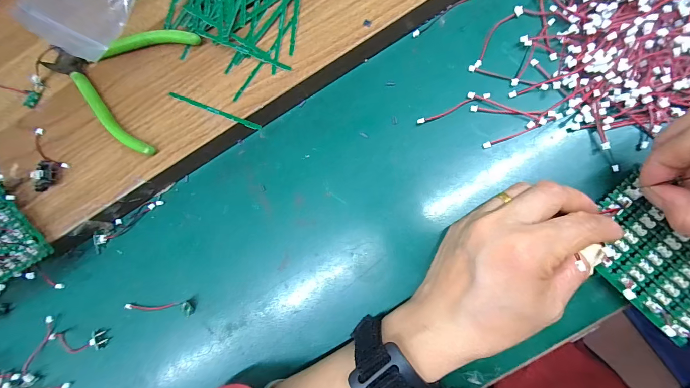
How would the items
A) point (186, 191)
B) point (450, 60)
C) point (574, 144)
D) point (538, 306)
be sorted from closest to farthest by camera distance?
point (538, 306), point (574, 144), point (450, 60), point (186, 191)

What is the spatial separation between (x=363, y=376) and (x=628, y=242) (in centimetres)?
18.7

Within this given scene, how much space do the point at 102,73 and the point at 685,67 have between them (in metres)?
0.440

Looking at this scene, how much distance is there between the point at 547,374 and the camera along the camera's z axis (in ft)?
0.981

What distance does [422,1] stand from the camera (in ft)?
0.751

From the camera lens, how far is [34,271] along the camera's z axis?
0.250m

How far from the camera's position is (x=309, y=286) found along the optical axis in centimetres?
24.5

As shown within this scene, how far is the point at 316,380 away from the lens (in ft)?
0.629

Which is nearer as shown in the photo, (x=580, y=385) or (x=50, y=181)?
(x=50, y=181)

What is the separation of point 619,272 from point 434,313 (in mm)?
126

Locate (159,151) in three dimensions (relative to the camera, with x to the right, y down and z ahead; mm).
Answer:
(-149, -34, 247)

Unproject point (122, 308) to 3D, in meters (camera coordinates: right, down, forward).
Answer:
(-0.189, 0.098, 0.262)

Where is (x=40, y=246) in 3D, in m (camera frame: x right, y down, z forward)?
(-0.245, 0.042, 0.247)

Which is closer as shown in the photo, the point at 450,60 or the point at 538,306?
the point at 538,306

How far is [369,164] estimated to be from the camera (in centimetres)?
24.6

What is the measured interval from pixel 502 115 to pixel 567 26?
0.266ft

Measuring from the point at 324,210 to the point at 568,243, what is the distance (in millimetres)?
160

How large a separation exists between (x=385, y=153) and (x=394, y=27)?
0.340ft

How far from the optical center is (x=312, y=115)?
10.14 inches

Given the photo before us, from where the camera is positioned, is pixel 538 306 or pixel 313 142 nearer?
pixel 538 306

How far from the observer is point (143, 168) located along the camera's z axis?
0.249 metres

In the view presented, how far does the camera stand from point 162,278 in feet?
0.876

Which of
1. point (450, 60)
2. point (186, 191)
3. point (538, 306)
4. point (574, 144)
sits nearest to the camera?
point (538, 306)
